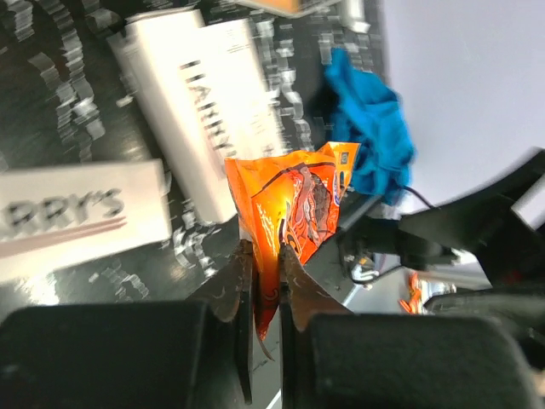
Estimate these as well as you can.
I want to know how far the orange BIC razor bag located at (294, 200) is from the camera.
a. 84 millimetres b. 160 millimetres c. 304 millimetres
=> b.
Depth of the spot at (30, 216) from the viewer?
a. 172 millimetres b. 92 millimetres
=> a.
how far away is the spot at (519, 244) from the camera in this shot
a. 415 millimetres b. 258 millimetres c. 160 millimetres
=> b.
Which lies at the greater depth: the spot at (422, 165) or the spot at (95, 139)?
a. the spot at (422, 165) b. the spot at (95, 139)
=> a.
